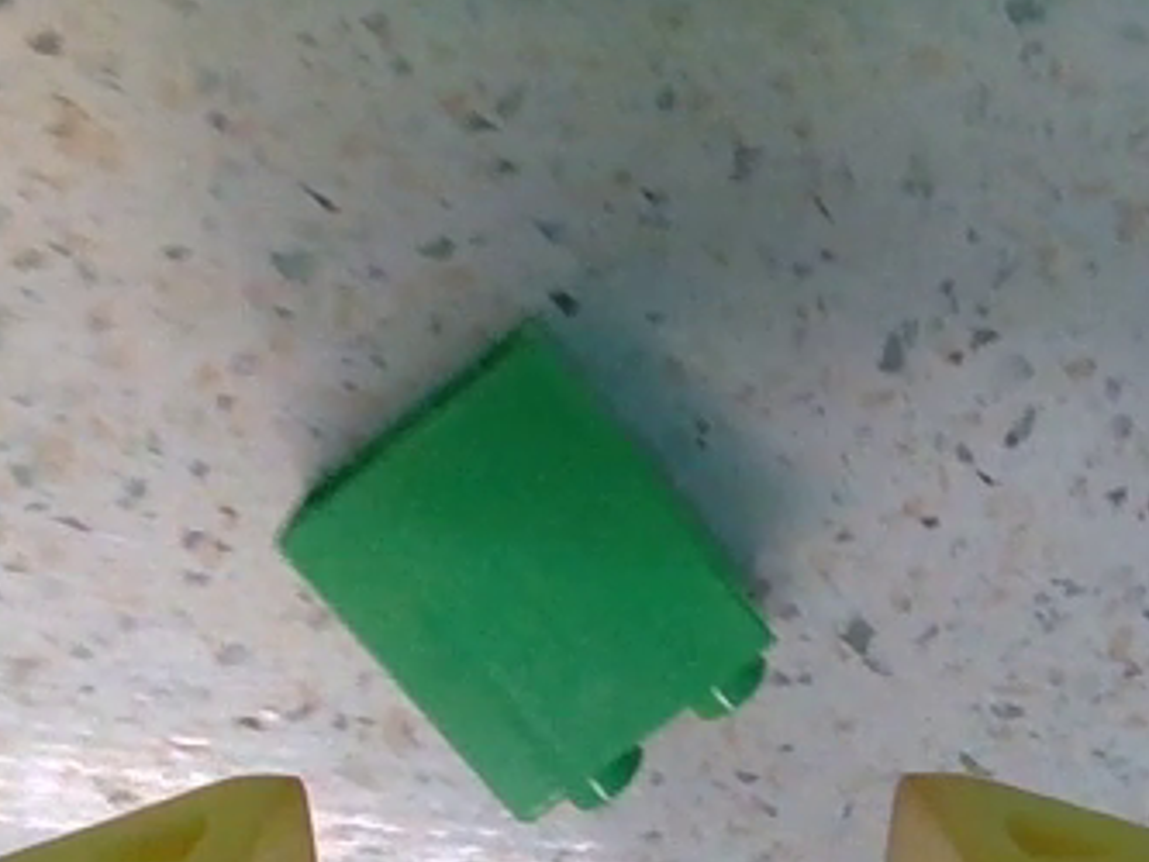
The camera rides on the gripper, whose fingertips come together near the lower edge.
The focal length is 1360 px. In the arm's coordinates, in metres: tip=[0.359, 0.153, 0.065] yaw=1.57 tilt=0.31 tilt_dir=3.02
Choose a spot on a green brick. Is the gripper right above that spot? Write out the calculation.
Green brick: pixel (526, 615)
Going straight down, the gripper lands at: (585, 645)
Error right in the image ≈ -0.005 m
Error up in the image ≈ 0.004 m
Image right, in the arm's axes = (cos(yaw), sin(yaw)) = (cos(1.57), sin(1.57)) = (0.001, 1.000)
Image up, in the arm's axes = (-sin(yaw), cos(yaw)) = (-1.000, 0.001)
Move = error right × image right + error up × image up = -0.005 × (0.001, 1.000) + 0.004 × (-1.000, 0.001) = (-0.004, -0.005) m
Goal = tip + move = (0.359, 0.153) + (-0.004, -0.005) = (0.355, 0.148) m
Length of the move = √((-0.004)² + (-0.005)²) = 0.006 m
Lined up (within 0.02 m)? 0.006 < 0.02, so yes
